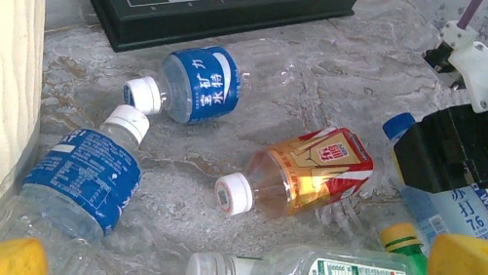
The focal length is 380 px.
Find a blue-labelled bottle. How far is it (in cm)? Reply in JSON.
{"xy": [200, 85], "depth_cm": 30.5}
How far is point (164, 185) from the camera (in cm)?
31.1
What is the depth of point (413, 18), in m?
0.61
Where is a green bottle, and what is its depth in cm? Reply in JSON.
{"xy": [398, 238], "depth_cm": 31.6}
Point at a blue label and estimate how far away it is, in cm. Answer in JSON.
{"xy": [87, 167], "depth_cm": 23.3}
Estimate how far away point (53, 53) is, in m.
0.35
